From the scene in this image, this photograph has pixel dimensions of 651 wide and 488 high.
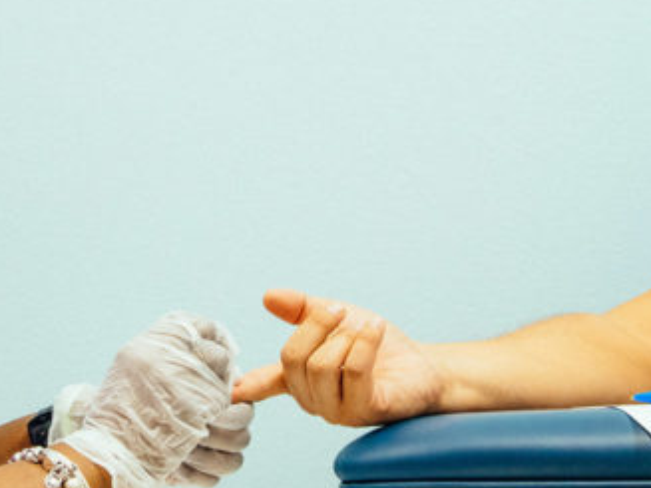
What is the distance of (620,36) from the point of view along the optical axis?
1694 millimetres

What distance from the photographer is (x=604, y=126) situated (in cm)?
169

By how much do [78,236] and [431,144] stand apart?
0.47 metres

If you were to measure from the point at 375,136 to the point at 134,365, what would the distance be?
0.63 metres

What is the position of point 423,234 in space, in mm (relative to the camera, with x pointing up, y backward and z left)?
(13, -1678, -123)

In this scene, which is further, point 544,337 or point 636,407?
point 544,337

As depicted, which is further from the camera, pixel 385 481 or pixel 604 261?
pixel 604 261

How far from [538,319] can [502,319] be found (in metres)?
0.05

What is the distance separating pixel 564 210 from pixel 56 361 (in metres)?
0.68

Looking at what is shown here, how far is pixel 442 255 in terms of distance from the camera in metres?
1.68

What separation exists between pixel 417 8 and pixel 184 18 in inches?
11.8

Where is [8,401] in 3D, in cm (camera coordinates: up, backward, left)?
(-20, -166, 40)

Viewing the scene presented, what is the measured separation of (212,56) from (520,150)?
41cm

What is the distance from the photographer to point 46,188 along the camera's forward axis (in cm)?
167

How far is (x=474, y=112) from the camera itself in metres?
1.69

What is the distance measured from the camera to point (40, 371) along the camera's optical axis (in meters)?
1.66

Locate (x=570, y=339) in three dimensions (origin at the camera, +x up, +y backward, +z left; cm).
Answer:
(-10, -145, -27)

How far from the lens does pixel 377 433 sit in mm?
1019

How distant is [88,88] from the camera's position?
168cm

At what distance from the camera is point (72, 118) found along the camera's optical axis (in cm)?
167

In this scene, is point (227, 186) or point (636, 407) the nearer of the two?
point (636, 407)
